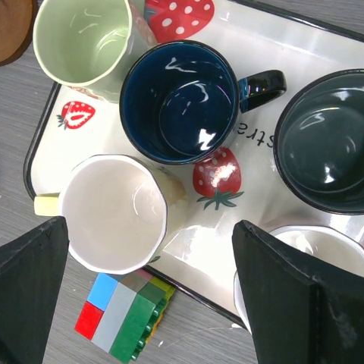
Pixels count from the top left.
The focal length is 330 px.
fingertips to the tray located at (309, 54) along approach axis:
7 in
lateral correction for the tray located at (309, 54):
right
